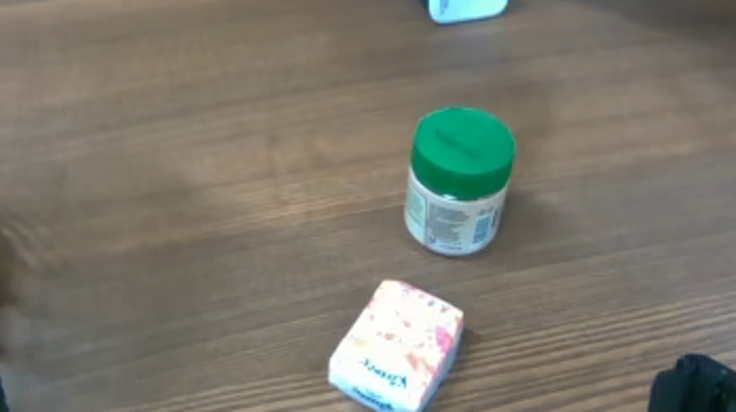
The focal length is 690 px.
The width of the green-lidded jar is 2.5 inches.
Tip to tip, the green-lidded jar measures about 4.0 inches.
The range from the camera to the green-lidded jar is 17.3 inches.
